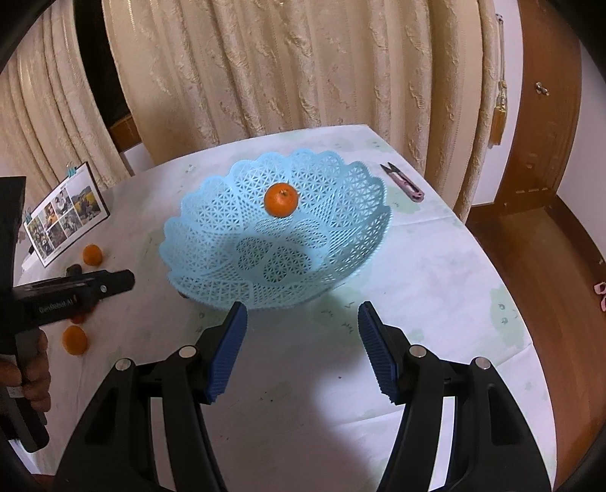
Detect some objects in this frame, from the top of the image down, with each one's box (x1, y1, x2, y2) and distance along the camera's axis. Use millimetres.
- light blue plastic basket: [159, 149, 391, 310], 240 mm
- pink thread scissors: [380, 162, 424, 202], 261 mm
- orange fruit: [264, 183, 298, 218], 248 mm

